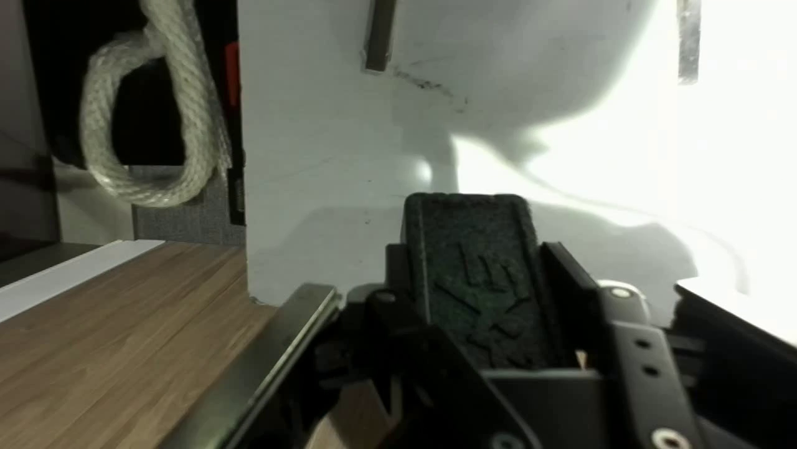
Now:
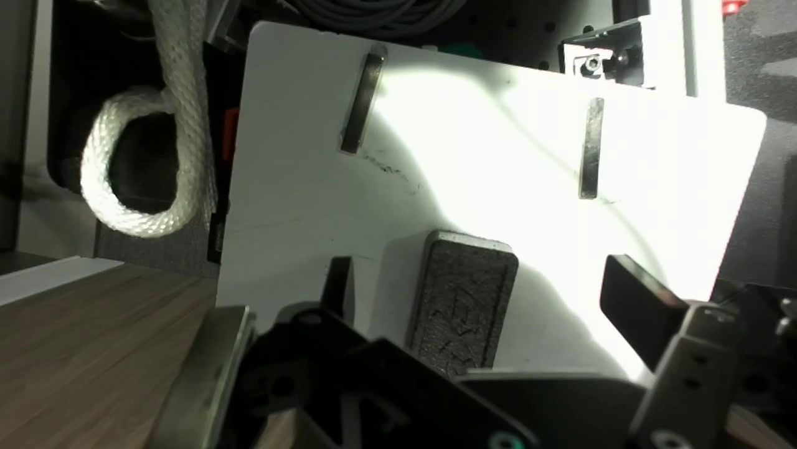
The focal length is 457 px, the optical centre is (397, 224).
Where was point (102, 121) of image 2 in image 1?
[92, 82]
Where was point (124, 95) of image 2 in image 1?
[109, 46]
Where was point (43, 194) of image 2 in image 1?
[76, 184]
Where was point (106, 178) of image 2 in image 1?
[108, 147]
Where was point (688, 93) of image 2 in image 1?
out of view
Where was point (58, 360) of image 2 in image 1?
[115, 342]
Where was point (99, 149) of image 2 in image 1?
[96, 115]
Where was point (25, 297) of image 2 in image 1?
[75, 285]
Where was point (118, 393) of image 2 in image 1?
[176, 369]
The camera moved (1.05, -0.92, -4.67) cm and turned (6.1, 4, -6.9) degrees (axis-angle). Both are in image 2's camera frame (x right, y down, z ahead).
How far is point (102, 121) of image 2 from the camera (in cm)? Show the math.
In image 1: (92, 82)
Lens distortion: small
With the camera's turn undone = (92, 82) rotated by (-6.1, -4, 6.9) degrees = (72, 91)
Shift in x = 72 - 102 = -30 px
Pixels from centre = 72 - 397 = -325 px
Depth = (focal length · move right - pixels from centre · move ahead) / shift = (457 · 1.05 - (-325) · (-4.67)) / (-30) = (479.85 - 1517.75) / (-30) = -1037.9 / (-30) = 34.6 cm
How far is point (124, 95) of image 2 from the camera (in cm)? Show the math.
In image 1: (109, 46)
Lens distortion: small
With the camera's turn undone = (109, 46) rotated by (-6.1, -4, 6.9) degrees = (96, 58)
Shift in y = 58 - 95 = -37 px
Pixels from centre = 58 - 224 = -166 px
Depth = (focal length · move down - pixels from centre · move ahead) / shift = (457 · (-0.92) - (-166) · (-4.67)) / (-37) = (-420.44 - 775.22) / (-37) = -1195.66 / (-37) = 32.3 cm
